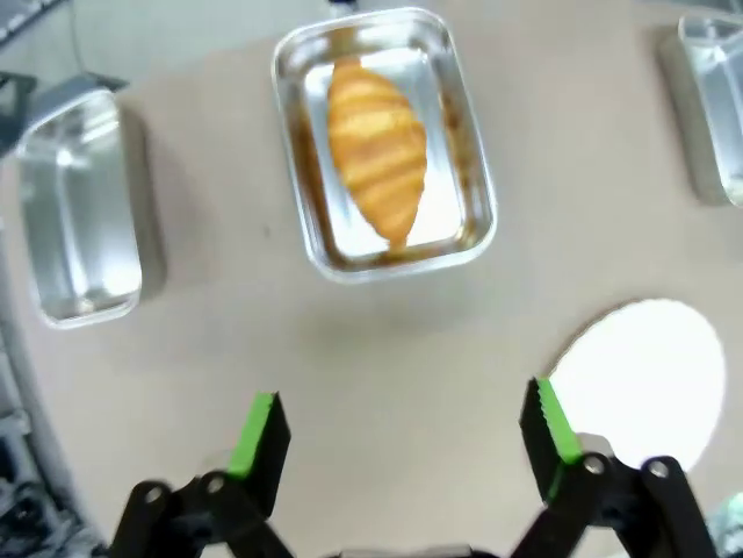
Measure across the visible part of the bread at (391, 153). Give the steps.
Actual span ≈ 6.5 cm
Opposite edges: (333, 157), (425, 151)
Span in the image = √((425 − 333)² + (157 − 151)²) = 92 px
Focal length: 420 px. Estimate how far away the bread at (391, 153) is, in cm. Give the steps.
Depth = focal length × actual span ÷ span in the image = 420 × 6.5 ÷ 92 = 29.7 cm
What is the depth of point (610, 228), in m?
0.318
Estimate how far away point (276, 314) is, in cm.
33.7
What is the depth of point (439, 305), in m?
0.331
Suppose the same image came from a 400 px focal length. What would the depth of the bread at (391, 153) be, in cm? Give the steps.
Depth = focal length × actual span ÷ span in the image = 400 × 6.5 ÷ 92 = 28.3 cm
